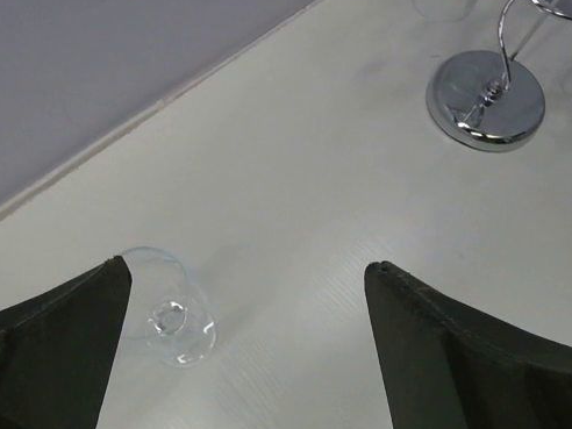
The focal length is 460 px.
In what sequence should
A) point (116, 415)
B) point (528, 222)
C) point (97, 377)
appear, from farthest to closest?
1. point (528, 222)
2. point (116, 415)
3. point (97, 377)

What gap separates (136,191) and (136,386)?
21.9cm

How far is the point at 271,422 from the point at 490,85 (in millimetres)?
479

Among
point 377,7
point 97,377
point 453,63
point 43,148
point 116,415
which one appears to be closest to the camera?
point 97,377

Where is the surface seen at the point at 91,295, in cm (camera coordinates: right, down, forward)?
(-5.3, 2.2, 12.0)

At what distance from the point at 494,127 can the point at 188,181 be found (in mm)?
382

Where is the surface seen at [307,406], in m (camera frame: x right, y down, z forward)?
(0.021, 0.191, 0.453)

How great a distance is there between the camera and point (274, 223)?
20.72 inches

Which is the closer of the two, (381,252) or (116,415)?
(116,415)

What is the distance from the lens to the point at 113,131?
0.559 m

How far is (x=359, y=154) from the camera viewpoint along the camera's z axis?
0.569 metres

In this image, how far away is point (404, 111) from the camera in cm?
59.7

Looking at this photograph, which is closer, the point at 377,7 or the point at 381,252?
the point at 381,252

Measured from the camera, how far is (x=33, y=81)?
16.86 inches

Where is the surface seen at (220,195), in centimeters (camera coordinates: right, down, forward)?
(-7.8, -2.2, 53.5)

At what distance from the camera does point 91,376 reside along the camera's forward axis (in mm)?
120

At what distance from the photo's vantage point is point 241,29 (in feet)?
1.965

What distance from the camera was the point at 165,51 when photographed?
53.0cm

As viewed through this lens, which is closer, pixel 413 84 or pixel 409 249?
pixel 409 249

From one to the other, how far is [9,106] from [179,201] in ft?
0.653

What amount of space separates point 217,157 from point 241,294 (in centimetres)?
17.3

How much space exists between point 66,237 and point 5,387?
1.529 feet

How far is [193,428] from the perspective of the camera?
438 mm
